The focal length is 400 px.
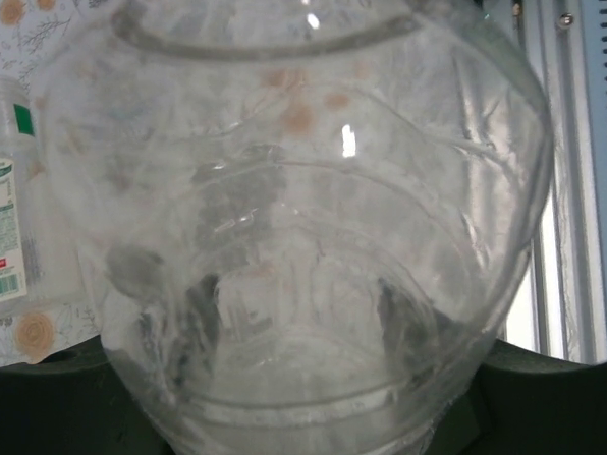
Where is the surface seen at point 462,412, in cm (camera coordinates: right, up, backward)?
(2.7, -3.2, -6.8)

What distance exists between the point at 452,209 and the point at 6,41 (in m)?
0.453

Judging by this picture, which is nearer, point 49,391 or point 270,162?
point 49,391

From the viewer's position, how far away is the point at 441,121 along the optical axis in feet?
1.083

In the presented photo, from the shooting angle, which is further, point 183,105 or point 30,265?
point 183,105

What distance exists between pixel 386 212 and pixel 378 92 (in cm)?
10.3

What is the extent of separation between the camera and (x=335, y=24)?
1.116ft

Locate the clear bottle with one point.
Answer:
(298, 242)

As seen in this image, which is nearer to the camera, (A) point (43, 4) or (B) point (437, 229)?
(B) point (437, 229)

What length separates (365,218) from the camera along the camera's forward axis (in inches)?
12.79

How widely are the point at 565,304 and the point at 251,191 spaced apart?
0.851 ft

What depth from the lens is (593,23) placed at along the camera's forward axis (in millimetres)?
315

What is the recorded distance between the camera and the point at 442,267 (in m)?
0.314

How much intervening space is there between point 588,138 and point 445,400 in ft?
1.032

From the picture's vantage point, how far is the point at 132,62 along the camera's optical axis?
35.8 centimetres

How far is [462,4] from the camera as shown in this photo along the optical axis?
0.334m

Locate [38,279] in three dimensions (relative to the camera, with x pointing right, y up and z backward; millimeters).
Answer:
(-204, -40, -300)

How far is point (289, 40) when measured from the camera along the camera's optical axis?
345 mm
